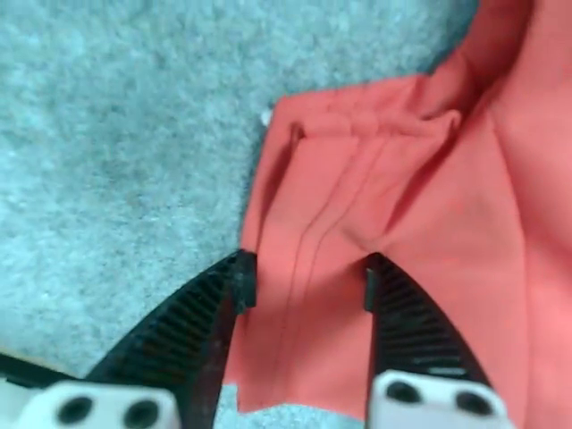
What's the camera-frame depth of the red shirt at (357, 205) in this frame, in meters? about 0.107 m
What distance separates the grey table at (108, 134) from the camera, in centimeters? about 10.3 cm
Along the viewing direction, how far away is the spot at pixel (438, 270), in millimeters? about 120 mm
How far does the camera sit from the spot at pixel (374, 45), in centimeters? about 8.9 cm
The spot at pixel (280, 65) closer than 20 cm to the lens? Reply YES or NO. YES
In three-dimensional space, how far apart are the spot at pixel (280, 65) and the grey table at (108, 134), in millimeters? about 47 mm
